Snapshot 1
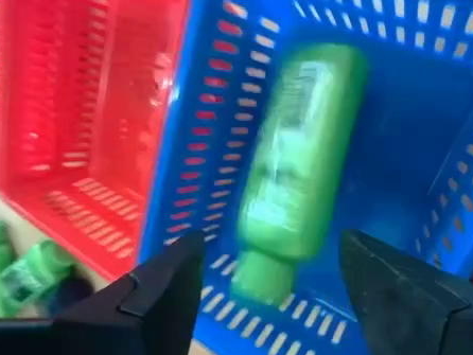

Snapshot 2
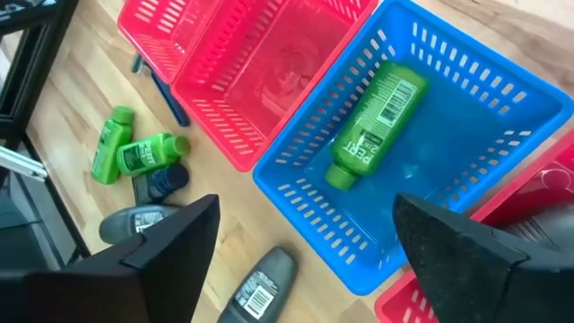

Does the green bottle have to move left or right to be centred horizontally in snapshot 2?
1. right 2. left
2. left
